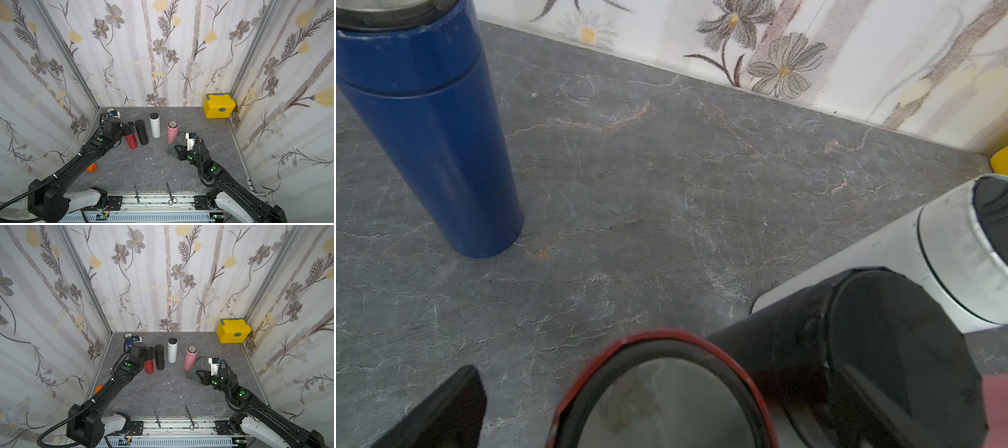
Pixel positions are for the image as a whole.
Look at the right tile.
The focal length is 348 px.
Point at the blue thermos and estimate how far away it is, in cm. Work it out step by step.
Location: (413, 98)
Edge pixels: (364, 123), (483, 47)
Apparent size = √((483 - 364)² + (123 - 47)²) = 141 px
Actual size ≈ 6.1 cm
Depth = focal length · actual size / apparent size = 348 · 6.1 / 141 = 15.1 cm
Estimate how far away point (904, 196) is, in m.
0.483
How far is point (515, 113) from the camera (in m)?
0.379
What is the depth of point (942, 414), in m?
0.108
